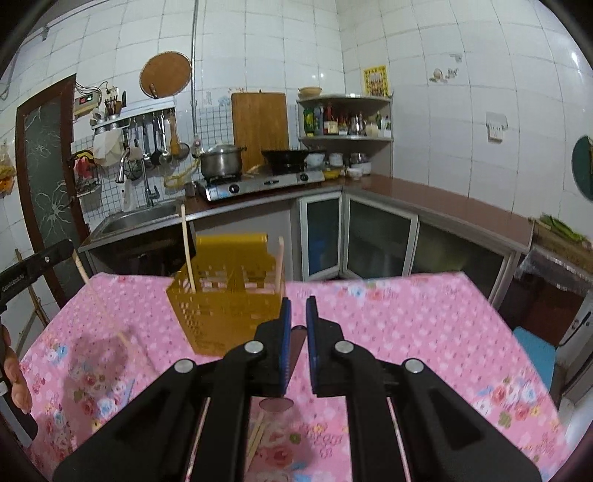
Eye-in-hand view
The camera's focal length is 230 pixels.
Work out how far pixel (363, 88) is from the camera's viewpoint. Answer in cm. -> about 157.5 cm
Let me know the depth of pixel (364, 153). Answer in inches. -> about 69.8 in
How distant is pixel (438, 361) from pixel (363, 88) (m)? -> about 2.032 m
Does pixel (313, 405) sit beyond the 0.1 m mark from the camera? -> yes
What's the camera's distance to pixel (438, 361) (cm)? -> about 26.6 cm
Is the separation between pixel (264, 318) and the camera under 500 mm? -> yes
